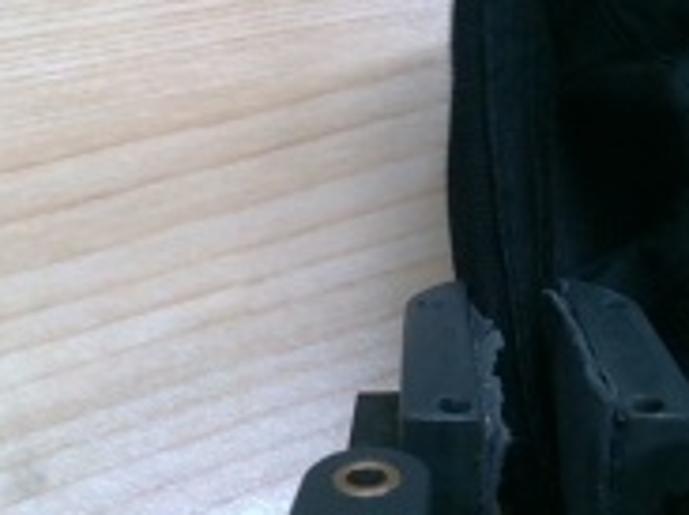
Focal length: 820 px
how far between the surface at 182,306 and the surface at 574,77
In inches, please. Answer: approximately 3.6 inches
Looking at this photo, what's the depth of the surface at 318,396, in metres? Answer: approximately 0.137 metres
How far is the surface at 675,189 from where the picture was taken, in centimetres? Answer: approximately 14.3 centimetres
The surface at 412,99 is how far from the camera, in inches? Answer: approximately 6.8 inches
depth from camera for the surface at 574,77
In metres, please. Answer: approximately 0.166 metres
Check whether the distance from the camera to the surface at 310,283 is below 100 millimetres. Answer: nope
